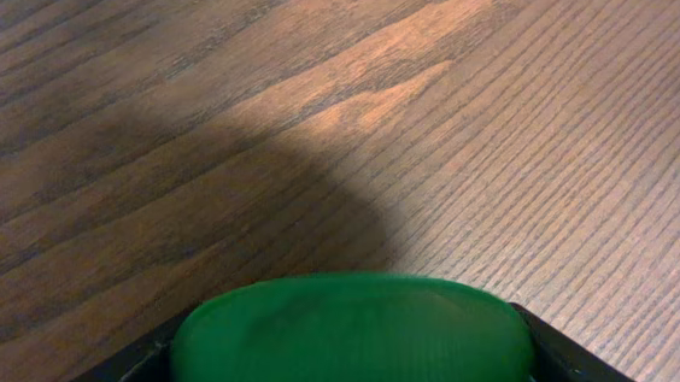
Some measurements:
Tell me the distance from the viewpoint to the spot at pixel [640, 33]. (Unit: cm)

15.5 cm

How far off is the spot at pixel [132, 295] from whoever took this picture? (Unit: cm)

11.1 cm

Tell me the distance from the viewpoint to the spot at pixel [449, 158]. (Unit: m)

0.133 m

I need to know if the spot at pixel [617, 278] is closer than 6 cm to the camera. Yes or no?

no

